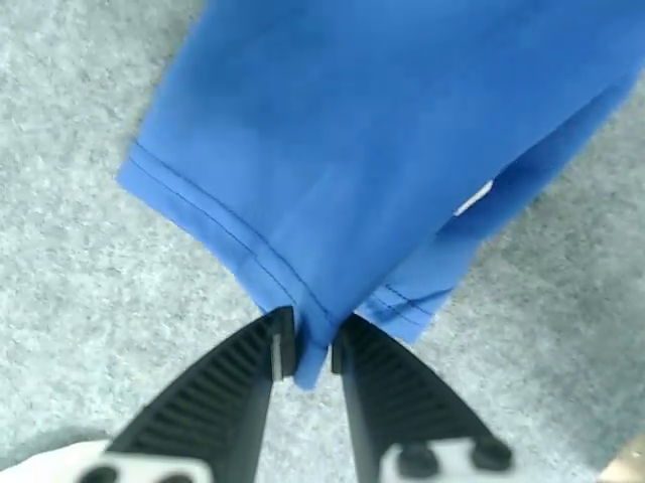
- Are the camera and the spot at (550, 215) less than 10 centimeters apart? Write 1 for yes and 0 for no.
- 0
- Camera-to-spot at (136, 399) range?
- approximately 24.7 centimeters
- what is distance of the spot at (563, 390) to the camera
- approximately 22.6 centimeters
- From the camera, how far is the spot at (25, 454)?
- approximately 26.8 centimeters
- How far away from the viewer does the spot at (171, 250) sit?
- approximately 21.5 centimeters
